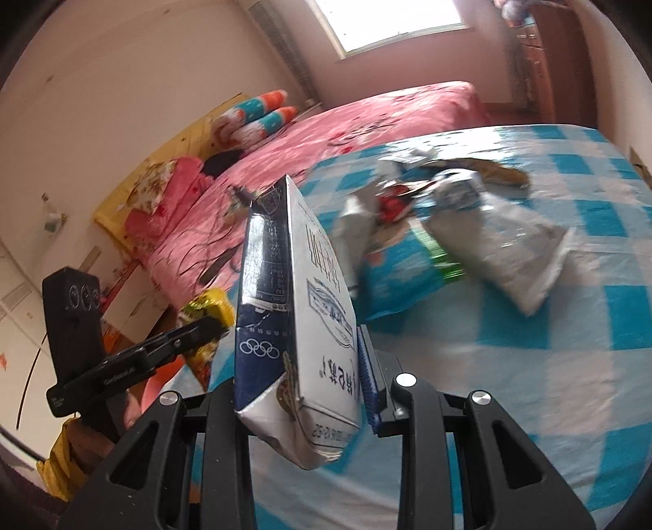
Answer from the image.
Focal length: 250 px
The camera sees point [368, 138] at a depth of 77.6 centimetres.
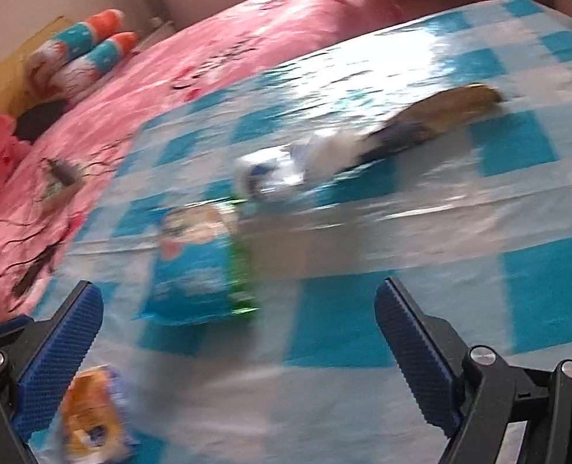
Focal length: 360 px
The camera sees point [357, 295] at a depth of 19.7 centimetres.
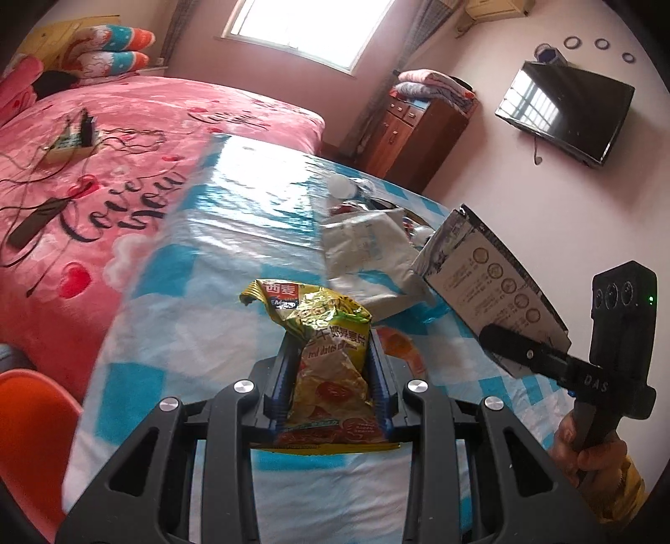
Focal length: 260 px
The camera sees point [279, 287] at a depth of 11.8 centimetres.
